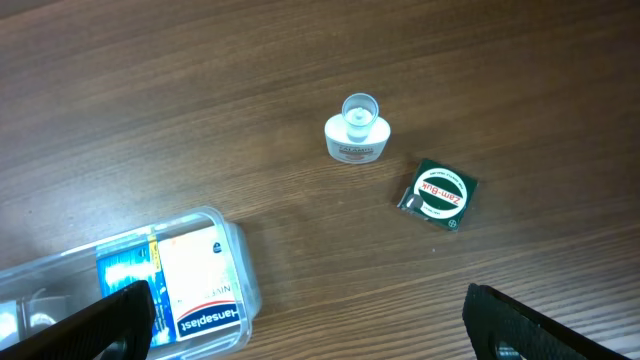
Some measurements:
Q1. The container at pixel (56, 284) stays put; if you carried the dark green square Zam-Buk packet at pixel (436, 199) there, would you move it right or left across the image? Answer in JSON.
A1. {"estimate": "left"}

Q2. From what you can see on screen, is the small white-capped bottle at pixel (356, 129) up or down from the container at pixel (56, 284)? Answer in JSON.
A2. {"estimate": "up"}

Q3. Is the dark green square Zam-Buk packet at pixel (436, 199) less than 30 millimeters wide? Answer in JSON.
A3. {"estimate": false}

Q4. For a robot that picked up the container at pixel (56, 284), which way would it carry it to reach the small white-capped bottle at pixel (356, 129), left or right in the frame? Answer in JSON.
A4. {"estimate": "right"}

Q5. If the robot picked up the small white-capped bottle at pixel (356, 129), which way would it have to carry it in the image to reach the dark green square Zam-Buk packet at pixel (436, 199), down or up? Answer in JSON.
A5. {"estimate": "down"}

